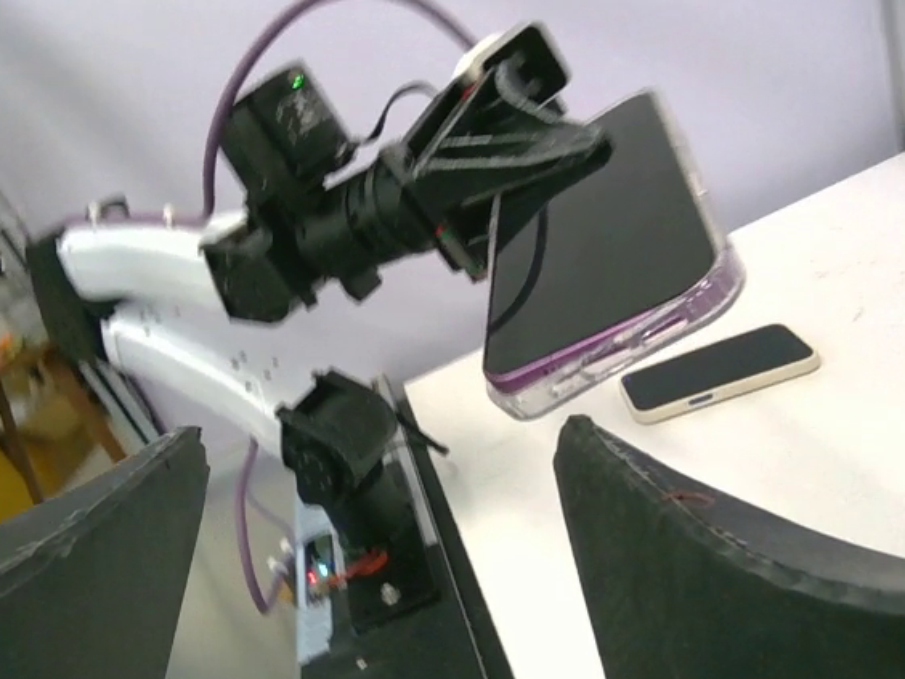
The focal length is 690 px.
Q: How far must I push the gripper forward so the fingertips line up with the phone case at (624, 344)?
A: around 2.9 centimeters
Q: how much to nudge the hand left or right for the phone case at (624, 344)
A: right: 6.0 centimeters
